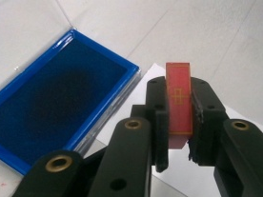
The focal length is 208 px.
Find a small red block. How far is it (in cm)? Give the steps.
Pixel: (178, 102)
Endpoints: (177, 62), (181, 147)
Size in pixels = √((181 - 177)² + (147 - 62)²) = 85 px
Physical size ≈ 4.4 cm
Distance from the camera = focal length · physical size / size in pixels = 208 · 4.4 / 85 = 10.8 cm
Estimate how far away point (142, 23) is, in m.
0.251
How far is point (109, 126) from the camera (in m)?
0.192
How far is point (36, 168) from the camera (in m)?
0.061
